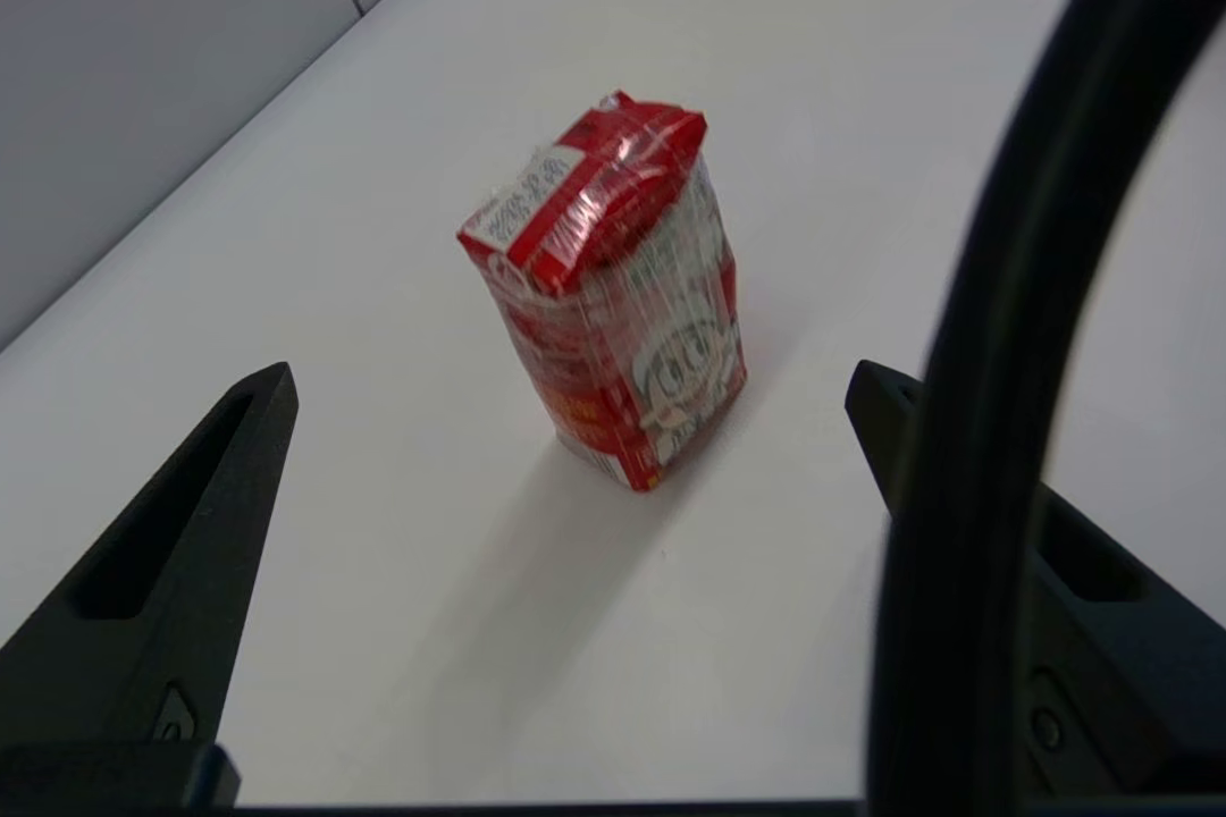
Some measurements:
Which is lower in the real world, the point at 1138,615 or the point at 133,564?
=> The point at 1138,615
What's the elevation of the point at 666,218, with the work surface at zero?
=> Around 7.6 centimetres
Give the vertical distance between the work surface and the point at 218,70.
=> Around 2.7 centimetres
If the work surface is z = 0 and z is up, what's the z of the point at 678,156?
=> Around 8.4 centimetres
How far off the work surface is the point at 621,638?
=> Around 0.0 centimetres
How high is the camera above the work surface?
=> Around 18.3 centimetres
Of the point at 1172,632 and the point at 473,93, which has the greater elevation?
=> The point at 1172,632
